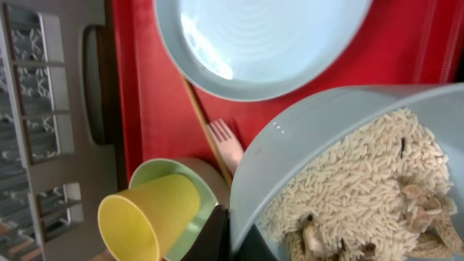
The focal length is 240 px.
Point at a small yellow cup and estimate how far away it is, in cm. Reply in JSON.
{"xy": [147, 213], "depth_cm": 19.4}
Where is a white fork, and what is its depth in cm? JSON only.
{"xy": [230, 149], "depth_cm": 23.9}
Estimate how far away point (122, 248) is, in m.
0.23
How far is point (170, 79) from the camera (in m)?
0.26
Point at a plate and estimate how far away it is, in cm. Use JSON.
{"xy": [250, 47], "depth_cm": 21.2}
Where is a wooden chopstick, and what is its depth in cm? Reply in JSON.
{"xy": [192, 96], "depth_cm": 24.6}
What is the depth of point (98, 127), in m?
0.30
